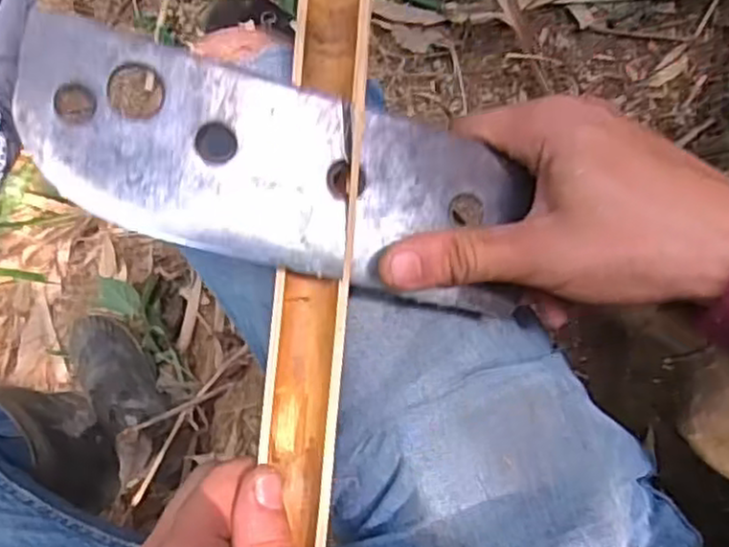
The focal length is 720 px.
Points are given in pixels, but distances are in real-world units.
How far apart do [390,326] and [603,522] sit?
5.48 inches

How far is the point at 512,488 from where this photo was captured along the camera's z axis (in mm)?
331

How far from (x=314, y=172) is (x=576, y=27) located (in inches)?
19.64

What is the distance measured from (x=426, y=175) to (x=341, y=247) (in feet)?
0.153

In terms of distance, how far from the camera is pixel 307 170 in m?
0.282

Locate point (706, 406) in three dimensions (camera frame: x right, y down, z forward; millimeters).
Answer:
(153, 60, 334)

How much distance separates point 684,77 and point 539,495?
1.445 ft

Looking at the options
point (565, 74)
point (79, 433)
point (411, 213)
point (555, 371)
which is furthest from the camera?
point (565, 74)

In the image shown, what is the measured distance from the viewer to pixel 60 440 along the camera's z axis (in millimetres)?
594

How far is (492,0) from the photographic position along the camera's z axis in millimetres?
717

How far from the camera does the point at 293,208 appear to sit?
0.281 m

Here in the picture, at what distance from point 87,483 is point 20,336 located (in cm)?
49.9

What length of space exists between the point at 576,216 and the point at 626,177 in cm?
2.1

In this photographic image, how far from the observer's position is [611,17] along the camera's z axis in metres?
0.675

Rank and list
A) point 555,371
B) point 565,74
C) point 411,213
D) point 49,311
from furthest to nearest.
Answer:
1. point 49,311
2. point 565,74
3. point 555,371
4. point 411,213

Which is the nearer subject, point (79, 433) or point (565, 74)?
point (79, 433)

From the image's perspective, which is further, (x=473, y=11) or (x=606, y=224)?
(x=473, y=11)

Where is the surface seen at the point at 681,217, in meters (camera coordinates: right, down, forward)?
(0.109, -0.019, 0.258)

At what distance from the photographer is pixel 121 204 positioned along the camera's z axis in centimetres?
26.1

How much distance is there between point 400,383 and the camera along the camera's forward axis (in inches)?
12.61

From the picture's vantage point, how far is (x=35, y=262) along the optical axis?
3.976 feet

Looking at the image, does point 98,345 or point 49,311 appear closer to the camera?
point 98,345

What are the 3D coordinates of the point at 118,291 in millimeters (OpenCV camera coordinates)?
(-322, 24, 913)
